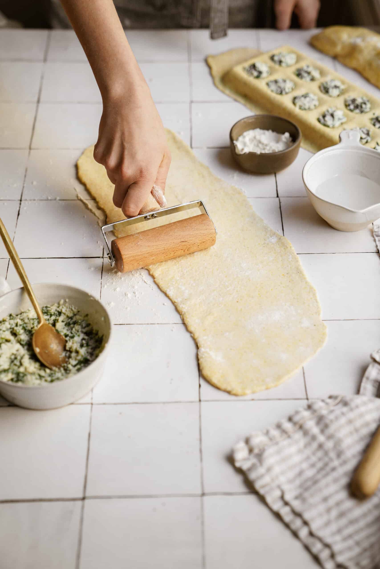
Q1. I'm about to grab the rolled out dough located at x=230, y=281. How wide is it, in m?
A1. 0.145

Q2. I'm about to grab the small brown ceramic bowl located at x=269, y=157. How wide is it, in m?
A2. 0.089

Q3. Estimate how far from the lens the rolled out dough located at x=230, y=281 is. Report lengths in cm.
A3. 87.5

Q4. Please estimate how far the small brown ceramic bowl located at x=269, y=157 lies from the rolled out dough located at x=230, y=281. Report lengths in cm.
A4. 18.3

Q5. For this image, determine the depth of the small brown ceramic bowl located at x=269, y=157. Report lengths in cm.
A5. 95.7

